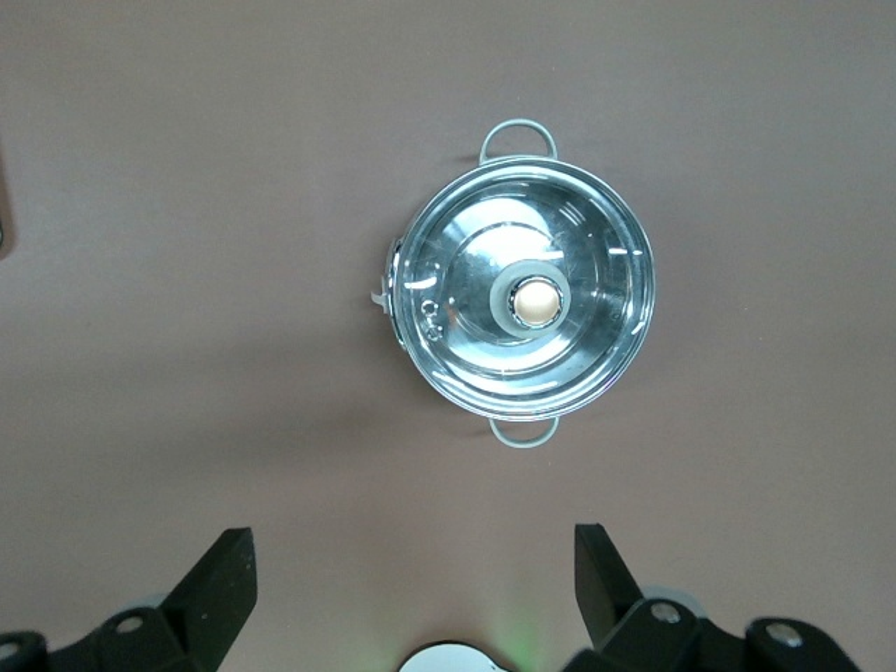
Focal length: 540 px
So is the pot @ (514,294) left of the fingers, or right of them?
right
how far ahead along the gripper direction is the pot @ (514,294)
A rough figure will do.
0.29 m
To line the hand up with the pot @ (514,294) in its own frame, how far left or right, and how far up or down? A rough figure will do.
right 0.06 m / up 0.06 m
